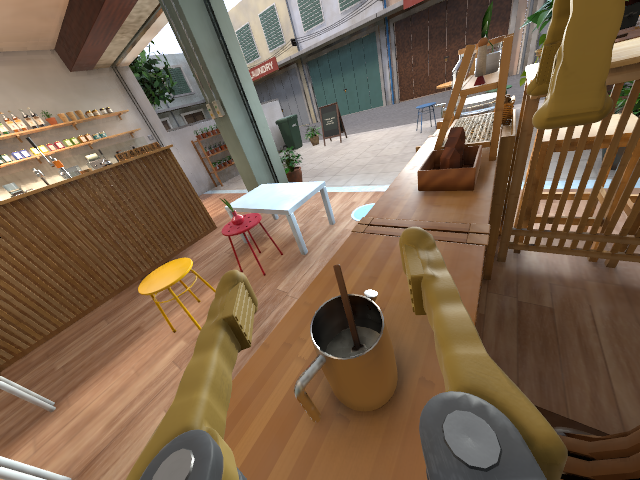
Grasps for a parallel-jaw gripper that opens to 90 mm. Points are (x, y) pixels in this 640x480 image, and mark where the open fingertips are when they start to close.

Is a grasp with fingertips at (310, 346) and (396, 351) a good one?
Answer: Yes

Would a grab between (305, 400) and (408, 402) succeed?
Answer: No

